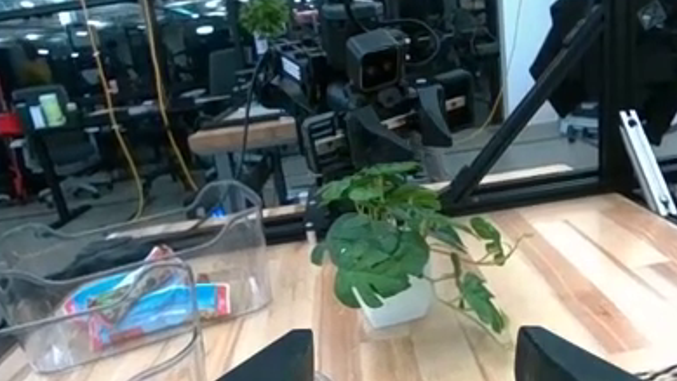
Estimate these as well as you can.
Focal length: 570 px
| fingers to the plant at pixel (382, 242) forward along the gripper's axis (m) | 0.33 |
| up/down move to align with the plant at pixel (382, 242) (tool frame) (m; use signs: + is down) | 0.09 |
